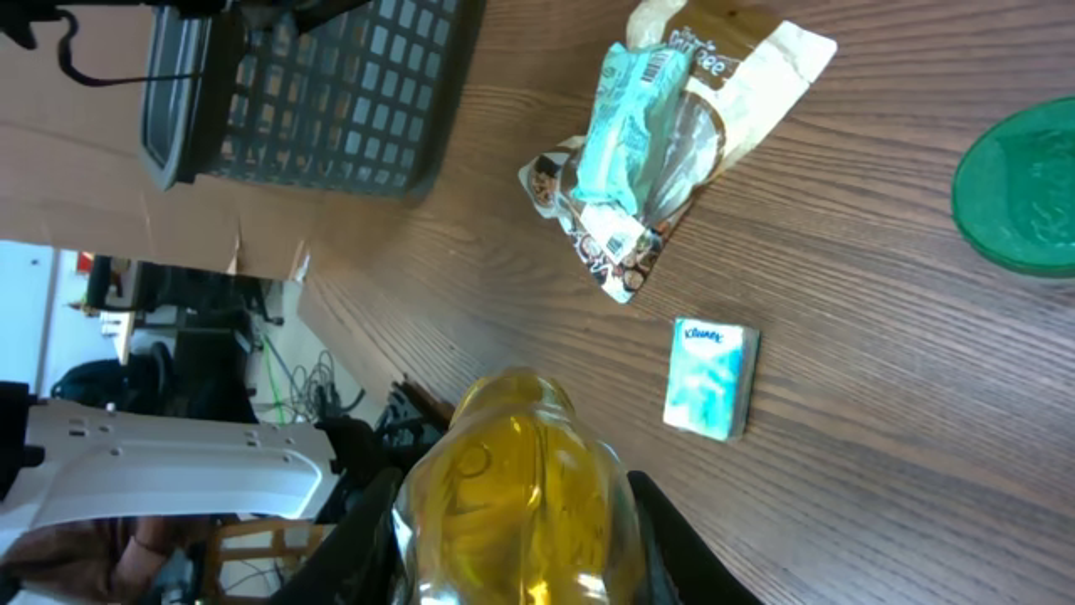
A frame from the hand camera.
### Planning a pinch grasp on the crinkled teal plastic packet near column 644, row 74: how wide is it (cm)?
5.6 centimeters

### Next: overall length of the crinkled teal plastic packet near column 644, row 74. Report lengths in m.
0.114 meters

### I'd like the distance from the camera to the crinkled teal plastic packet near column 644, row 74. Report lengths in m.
0.380 meters

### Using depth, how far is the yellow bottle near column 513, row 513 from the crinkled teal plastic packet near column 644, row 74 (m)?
0.367 meters

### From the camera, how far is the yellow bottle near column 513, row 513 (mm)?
75 millimeters

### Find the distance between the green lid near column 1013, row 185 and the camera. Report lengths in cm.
21.0 centimeters

